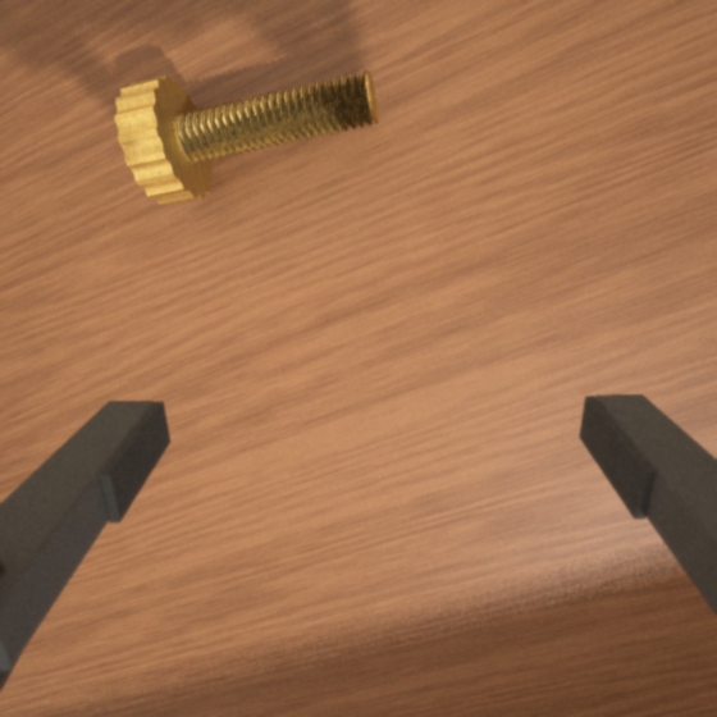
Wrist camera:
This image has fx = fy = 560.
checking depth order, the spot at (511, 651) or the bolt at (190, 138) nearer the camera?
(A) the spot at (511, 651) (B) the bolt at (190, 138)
(B)
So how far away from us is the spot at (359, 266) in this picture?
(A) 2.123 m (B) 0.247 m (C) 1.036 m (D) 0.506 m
(B)
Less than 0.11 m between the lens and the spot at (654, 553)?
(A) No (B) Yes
(A)
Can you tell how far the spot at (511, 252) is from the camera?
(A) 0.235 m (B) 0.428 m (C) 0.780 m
(A)
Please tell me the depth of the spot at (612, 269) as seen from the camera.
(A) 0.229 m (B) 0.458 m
(A)
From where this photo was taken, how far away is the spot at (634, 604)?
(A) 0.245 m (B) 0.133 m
(A)
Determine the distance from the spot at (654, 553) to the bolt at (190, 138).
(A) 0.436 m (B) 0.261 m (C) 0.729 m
(B)
